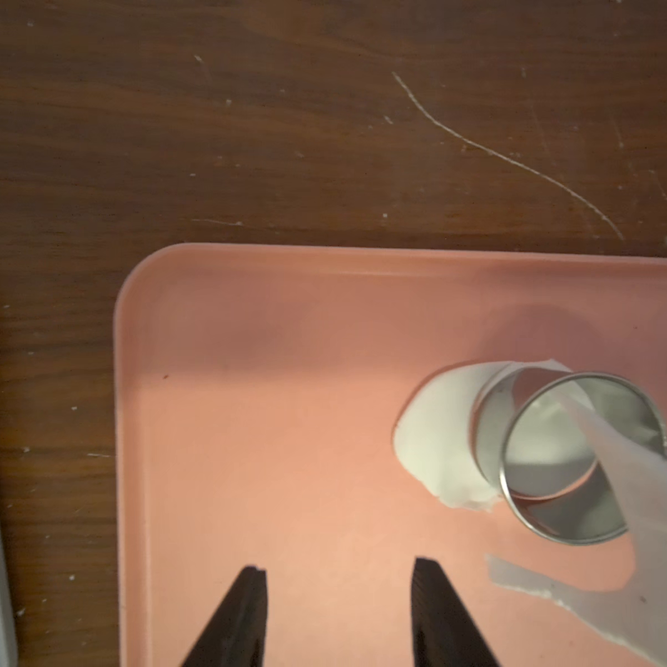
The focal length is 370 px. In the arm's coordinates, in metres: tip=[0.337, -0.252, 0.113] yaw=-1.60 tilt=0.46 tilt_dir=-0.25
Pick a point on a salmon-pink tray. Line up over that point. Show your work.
Salmon-pink tray: pixel (277, 348)
Where the gripper would land: (299, 458)
Offset right in the image ≈ -0.011 m
Offset up in the image ≈ 0.053 m
Image right, in the arm's axes = (cos(yaw), sin(yaw)) = (cos(-1.60), sin(-1.60)) = (-0.029, -1.000)
Image up, in the arm's axes = (-sin(yaw), cos(yaw)) = (1.000, -0.029)
Move = offset right × image right + offset up × image up = -0.011 × (-0.029, -1.000) + 0.053 × (1.000, -0.029) = (0.053, 0.009) m
New position = tip + move = (0.337, -0.252) + (0.053, 0.009) = (0.390, -0.243) m
Length of the move = √(0.053² + 0.009²) = 0.054 m
Lined up before moving (within 0.02 m)? 0.054 ≥ 0.02, so no
